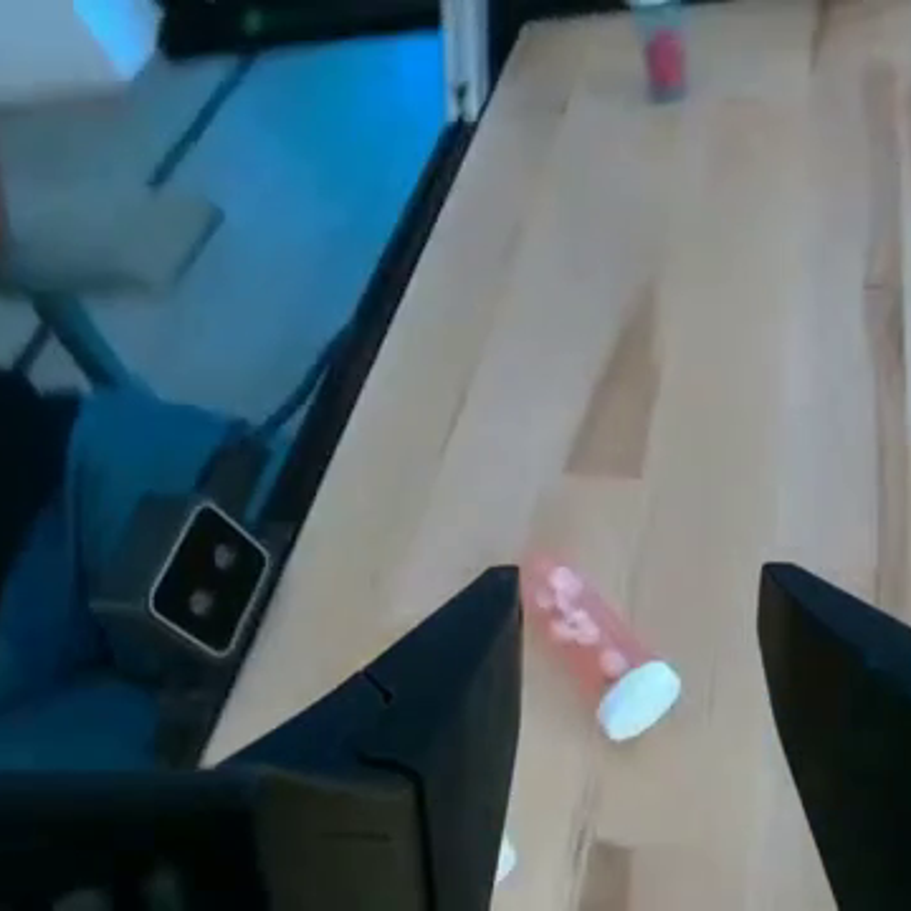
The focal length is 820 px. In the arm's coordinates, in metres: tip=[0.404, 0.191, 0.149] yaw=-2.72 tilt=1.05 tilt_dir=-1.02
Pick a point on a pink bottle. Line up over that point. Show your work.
Pink bottle: pixel (598, 644)
Spot straight below the gripper: (732, 867)
Error right in the picture ≈ -0.036 m
Error up in the picture ≈ 0.069 m
Picture right, in the arm's axes = (cos(yaw), sin(yaw)) = (cos(-2.72), sin(-2.72)) = (-0.912, -0.409)
Picture up, in the arm's axes = (-sin(yaw), cos(yaw)) = (0.409, -0.912)
Move = error right × picture right + error up × picture up = -0.036 × (-0.912, -0.409) + 0.069 × (0.409, -0.912) = (0.061, -0.048) m
Target = tip + move = (0.404, 0.191) + (0.061, -0.048) = (0.465, 0.143) m
Distance to move = √(0.061² + (-0.048)²) = 0.078 m
Lined up before moving (within 0.02 m)? 0.078 ≥ 0.02, so no
